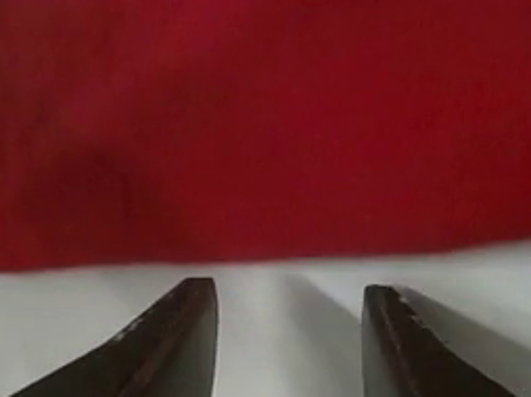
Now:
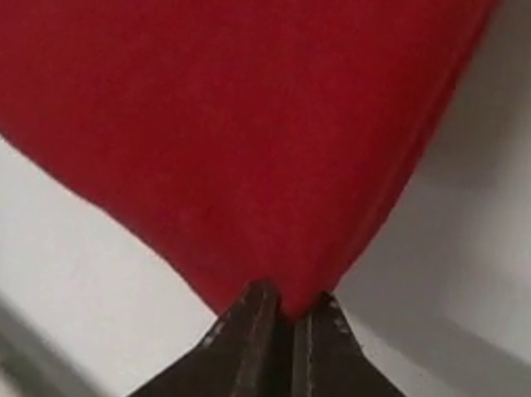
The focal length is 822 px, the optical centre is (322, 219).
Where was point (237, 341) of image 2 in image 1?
on the gripper
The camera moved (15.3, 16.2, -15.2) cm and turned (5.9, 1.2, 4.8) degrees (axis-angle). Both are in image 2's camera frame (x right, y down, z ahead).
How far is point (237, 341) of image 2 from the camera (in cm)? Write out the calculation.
Match in image 1: it moves with the camera, so can't triangulate
Depth by eye ~ 11.4 cm
